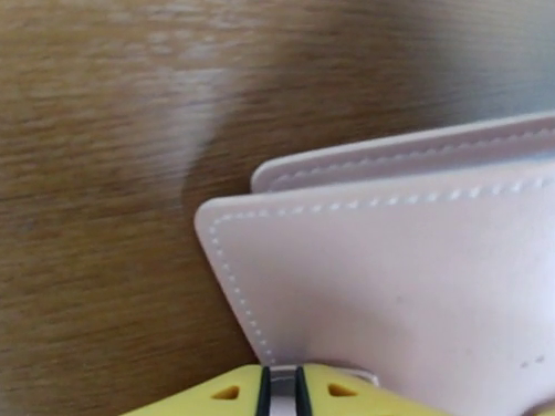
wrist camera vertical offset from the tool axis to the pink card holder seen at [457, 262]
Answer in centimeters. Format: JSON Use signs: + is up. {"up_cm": 3.9}
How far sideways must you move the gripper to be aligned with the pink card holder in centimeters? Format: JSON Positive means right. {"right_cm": 2.2}
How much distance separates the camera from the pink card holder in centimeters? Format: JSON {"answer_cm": 6.4}
